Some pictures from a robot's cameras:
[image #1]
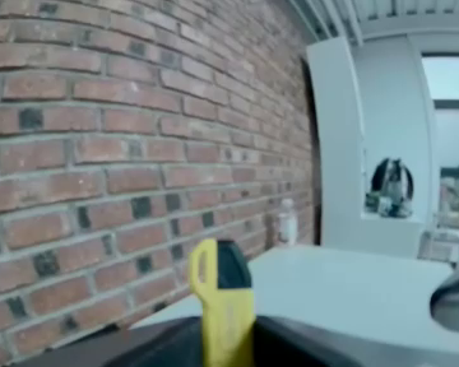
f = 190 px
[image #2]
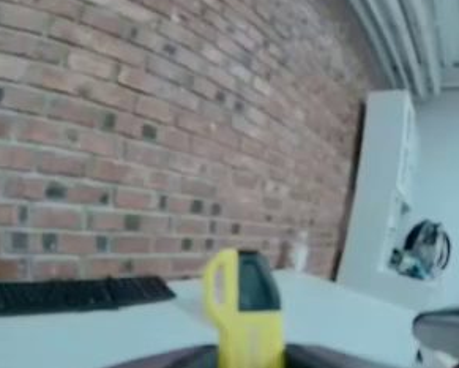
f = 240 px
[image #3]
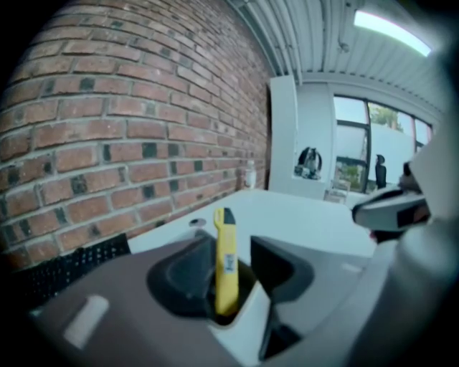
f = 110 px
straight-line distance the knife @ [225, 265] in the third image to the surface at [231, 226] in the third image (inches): 2.2
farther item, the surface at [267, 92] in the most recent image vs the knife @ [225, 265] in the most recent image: surface at [267, 92] in the most recent image
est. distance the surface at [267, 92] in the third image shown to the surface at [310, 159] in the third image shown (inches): 39.5
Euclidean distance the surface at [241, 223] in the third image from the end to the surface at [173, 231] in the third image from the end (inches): 10.1
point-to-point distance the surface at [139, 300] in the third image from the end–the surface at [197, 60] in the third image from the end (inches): 24.0
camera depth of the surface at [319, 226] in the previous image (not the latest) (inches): 48.5
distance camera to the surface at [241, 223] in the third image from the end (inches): 23.7
